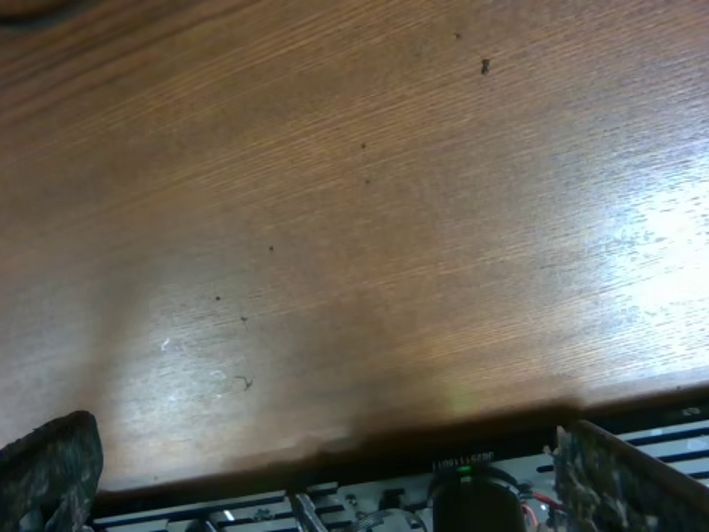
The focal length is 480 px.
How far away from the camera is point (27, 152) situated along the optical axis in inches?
11.74

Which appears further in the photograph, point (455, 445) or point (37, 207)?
point (455, 445)

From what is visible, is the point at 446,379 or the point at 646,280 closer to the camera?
the point at 646,280

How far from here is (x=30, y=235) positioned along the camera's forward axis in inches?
12.86

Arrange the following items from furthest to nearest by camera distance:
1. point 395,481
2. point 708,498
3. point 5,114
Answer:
point 395,481 > point 5,114 > point 708,498

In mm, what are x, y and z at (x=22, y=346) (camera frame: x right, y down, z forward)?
(-269, 65, 375)

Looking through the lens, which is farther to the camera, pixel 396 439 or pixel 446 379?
pixel 396 439

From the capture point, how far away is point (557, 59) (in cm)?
24.3

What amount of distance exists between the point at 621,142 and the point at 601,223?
46 millimetres

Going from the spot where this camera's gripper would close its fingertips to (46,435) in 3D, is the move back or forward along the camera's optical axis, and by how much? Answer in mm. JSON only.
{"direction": "back", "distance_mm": 18}

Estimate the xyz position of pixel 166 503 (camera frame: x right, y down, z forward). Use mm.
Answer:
(-169, 212, 421)

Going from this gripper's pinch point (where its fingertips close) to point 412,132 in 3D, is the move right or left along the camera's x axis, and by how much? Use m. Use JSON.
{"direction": "right", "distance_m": 0.036}

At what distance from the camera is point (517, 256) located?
0.293m

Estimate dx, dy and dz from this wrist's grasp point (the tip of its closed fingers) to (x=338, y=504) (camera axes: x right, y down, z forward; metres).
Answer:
(-0.008, 0.156, 0.288)

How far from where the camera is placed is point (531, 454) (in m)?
0.331

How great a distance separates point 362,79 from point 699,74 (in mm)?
166

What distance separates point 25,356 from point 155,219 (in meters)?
0.188

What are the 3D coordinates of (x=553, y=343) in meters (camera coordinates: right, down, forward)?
(0.129, 0.051, 0.318)

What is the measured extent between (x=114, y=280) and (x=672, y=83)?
35.7 centimetres

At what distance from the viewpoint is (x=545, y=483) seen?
0.332 m

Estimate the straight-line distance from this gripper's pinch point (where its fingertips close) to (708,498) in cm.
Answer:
5.9

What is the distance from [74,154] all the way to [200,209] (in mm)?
86

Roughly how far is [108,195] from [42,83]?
0.075 meters

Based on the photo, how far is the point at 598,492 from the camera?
0.083 metres

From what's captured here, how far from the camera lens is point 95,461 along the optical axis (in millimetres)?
91

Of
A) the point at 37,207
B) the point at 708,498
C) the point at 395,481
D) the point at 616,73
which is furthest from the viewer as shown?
the point at 395,481

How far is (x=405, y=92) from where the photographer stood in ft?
0.847
